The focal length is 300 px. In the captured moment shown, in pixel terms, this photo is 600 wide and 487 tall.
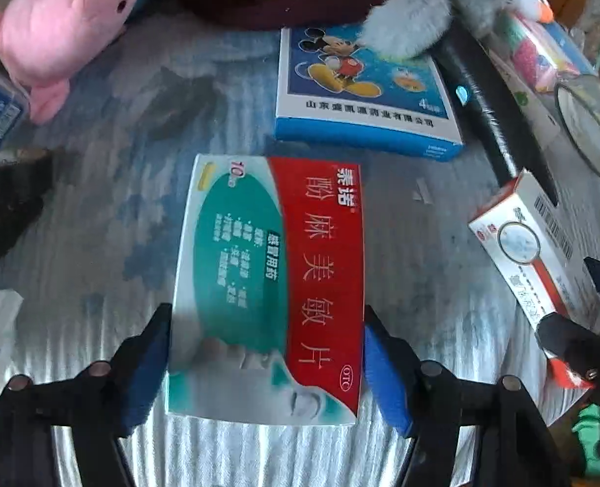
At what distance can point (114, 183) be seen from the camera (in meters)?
0.129

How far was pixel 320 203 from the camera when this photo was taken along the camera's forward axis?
117 mm

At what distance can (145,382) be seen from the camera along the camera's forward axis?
0.248ft

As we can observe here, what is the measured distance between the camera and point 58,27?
0.079 m

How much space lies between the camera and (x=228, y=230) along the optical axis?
11.0cm

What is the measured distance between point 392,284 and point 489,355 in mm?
70

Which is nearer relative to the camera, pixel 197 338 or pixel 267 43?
pixel 197 338

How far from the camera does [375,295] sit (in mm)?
130

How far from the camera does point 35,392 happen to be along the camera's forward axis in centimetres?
5.4

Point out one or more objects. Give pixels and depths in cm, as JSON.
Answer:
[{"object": "striped tablecloth", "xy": [106, 242], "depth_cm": 12.1}]

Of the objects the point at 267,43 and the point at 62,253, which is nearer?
the point at 62,253

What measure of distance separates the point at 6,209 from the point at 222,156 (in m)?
0.112

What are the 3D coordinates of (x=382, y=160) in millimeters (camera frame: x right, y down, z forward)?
(43, -42, 149)

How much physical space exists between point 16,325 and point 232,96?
0.574 ft

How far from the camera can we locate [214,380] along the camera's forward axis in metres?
0.094

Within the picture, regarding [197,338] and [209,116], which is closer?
[197,338]

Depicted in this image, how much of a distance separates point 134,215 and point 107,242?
1.9cm

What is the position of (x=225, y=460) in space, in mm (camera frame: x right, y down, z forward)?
(-28, 94, 102)
